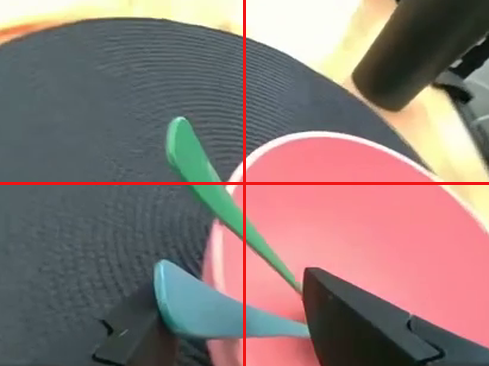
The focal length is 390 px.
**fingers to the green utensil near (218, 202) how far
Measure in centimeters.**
2.8 cm.

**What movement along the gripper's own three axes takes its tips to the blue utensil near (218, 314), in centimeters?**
Left by 0.6 cm / down by 0.4 cm / back by 1.1 cm.

